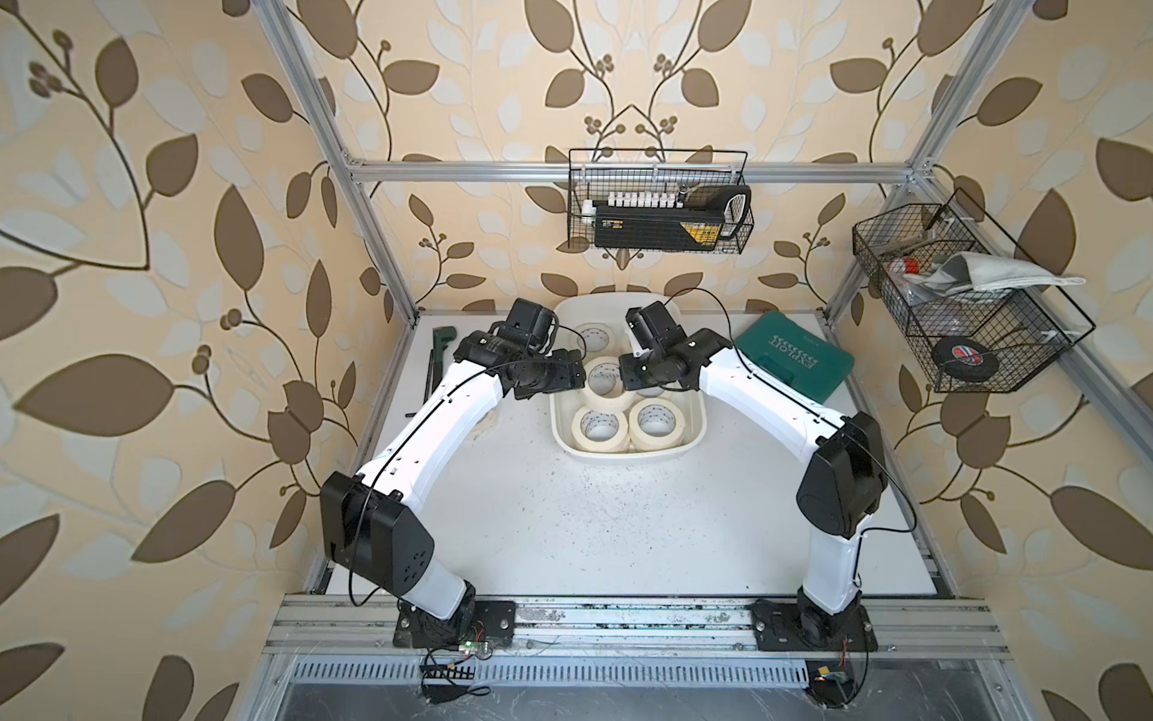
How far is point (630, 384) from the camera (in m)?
0.784
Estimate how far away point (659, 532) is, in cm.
86.1
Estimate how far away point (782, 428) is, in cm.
53.7
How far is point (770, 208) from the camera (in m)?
1.021
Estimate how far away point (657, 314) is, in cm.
68.5
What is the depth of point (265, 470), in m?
0.737
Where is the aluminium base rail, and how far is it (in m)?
(328, 621), 0.769 m
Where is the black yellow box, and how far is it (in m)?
(702, 220), 0.847 m
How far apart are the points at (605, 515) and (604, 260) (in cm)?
61.7
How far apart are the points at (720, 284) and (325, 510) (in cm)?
103.8
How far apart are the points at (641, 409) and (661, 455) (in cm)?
11.7
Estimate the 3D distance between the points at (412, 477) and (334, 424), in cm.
61.1
